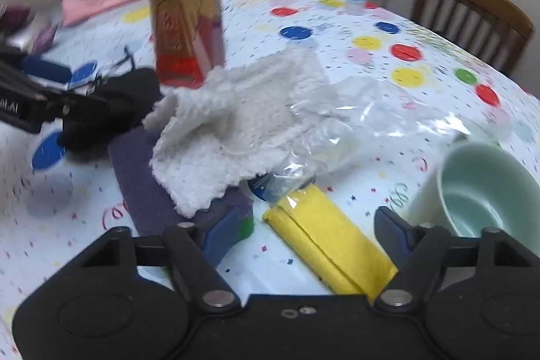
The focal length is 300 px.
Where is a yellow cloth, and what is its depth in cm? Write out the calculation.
Location: (323, 236)
Edge pixels: (309, 266), (352, 222)
Span in the image = √((352 − 309)² + (266 − 222)²) = 62 px
Actual span ≈ 3.9 cm
Depth = focal length × actual span / span in the image = 300 × 3.9 / 62 = 18.9 cm
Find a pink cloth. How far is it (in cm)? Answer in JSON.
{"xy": [78, 7], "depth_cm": 39.3}
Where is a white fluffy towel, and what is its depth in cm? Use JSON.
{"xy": [228, 131], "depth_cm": 22.9}
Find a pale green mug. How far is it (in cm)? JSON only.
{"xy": [480, 187], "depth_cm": 18.4}
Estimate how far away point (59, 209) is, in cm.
17.2
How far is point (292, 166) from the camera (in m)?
0.203
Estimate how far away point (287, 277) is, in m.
0.174
